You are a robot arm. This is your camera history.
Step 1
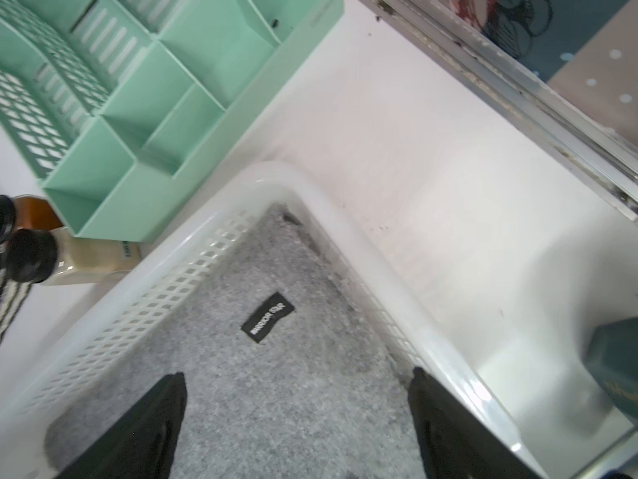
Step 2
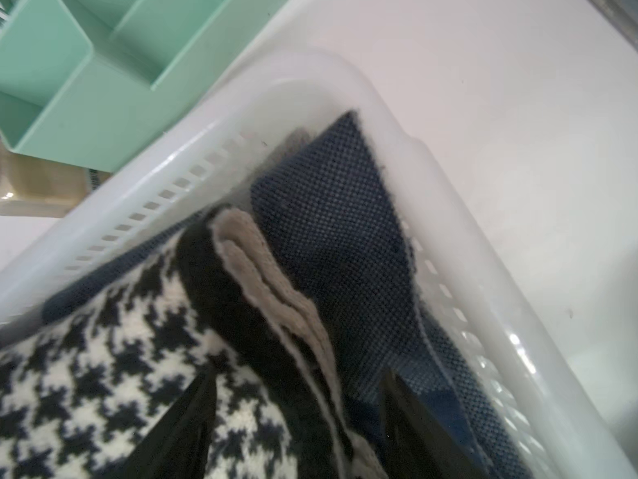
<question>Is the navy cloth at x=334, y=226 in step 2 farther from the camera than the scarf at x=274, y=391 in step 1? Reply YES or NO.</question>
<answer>NO</answer>
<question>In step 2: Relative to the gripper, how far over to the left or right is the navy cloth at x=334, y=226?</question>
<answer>15 mm right</answer>
